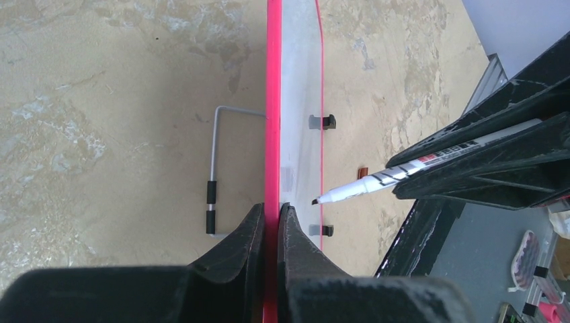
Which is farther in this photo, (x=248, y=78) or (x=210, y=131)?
(x=248, y=78)

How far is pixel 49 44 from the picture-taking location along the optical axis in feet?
0.863

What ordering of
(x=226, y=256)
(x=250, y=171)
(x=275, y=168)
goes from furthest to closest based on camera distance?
(x=250, y=171) → (x=275, y=168) → (x=226, y=256)

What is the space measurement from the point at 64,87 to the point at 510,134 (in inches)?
13.78

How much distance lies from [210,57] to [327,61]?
0.178 metres

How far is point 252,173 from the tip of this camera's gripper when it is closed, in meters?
0.221

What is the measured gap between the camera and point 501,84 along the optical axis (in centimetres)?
71.9

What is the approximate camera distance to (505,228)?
2.304ft

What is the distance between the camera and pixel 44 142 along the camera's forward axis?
0.849 ft

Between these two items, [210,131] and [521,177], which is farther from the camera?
[210,131]

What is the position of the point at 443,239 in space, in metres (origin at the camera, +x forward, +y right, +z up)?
(0.569, 0.306, -0.149)

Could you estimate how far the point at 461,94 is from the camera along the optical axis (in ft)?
2.073

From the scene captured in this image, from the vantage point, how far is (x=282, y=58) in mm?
133

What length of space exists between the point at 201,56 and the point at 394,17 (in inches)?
14.72

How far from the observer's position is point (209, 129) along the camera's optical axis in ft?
1.111

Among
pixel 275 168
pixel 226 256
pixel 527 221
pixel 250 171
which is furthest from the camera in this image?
pixel 527 221

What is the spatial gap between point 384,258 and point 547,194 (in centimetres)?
36.5

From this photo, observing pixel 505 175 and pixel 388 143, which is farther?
pixel 388 143

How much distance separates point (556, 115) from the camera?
0.138 metres

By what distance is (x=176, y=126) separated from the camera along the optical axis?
319 mm

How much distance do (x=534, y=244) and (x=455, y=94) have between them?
1.622ft

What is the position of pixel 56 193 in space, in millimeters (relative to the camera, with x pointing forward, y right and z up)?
(262, -215, -27)

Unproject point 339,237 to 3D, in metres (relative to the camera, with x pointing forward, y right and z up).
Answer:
(0.439, 0.075, -0.111)

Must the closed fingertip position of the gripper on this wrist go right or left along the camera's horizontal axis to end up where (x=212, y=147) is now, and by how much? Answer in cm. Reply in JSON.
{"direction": "left", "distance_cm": 8.3}

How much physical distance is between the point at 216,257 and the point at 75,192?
10.29 inches

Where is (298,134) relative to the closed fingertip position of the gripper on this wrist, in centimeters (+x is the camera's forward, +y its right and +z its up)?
(3.2, 1.4, 4.2)

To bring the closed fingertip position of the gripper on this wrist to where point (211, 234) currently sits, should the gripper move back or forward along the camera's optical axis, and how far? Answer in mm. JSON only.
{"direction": "forward", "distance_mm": 186}
